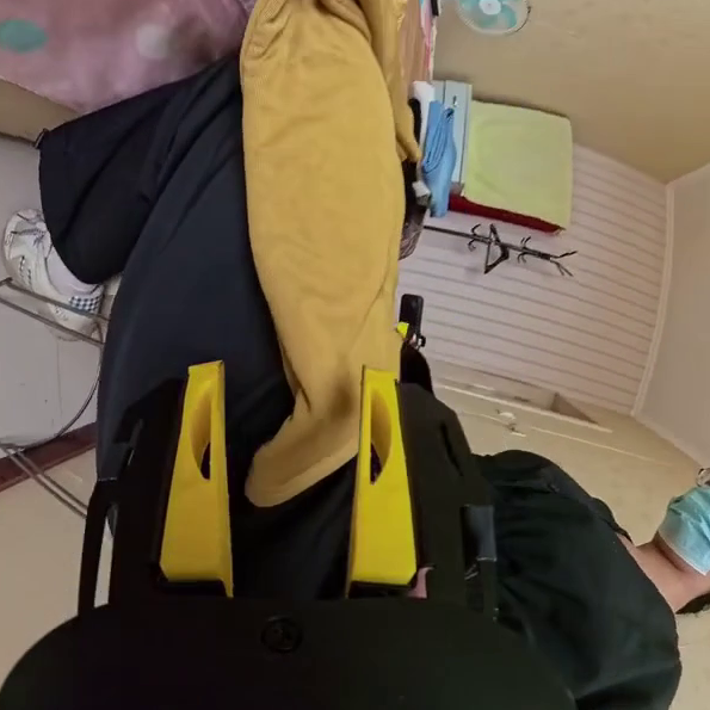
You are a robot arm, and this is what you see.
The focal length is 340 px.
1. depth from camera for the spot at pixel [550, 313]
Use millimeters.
~2936 millimeters
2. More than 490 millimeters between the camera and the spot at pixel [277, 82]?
nope
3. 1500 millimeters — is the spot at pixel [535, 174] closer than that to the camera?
nope
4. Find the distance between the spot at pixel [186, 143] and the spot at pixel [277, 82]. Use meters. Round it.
~0.09 meters
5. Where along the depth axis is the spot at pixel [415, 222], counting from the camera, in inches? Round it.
~53 inches
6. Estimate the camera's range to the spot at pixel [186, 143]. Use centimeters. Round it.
~23 centimeters
